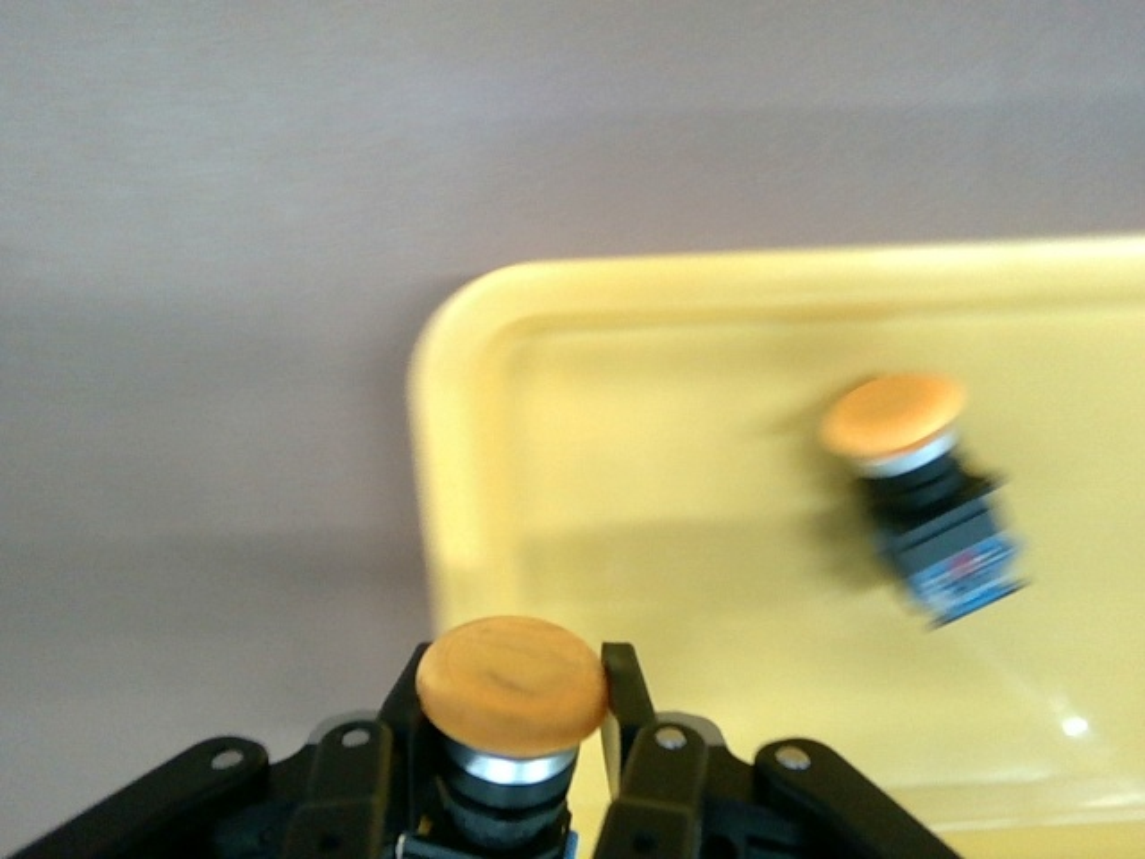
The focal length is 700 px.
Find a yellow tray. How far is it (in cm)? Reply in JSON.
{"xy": [630, 484], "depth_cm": 23.7}
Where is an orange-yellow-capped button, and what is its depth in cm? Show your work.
Position in the image: (510, 688)
Edges: (417, 687), (605, 687)
Size in the image = 605 - 417 = 188 px
True size: about 3.7 cm
Depth = focal length * true size / size in the image = 700 * 3.7 / 188 = 13.8 cm
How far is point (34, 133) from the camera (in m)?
0.201
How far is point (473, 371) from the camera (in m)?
0.204
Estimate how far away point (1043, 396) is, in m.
0.234
